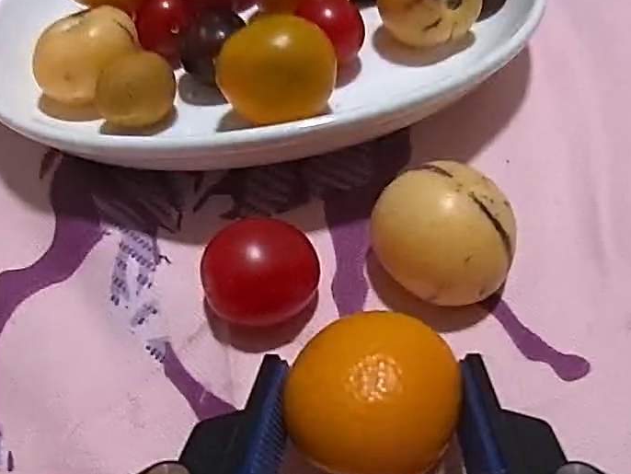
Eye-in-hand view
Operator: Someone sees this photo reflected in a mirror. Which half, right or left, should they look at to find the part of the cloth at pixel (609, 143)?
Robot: Left.
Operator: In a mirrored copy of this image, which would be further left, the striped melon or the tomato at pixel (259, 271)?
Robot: The striped melon.
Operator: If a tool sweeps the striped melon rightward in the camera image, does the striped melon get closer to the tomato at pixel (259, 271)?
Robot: No.
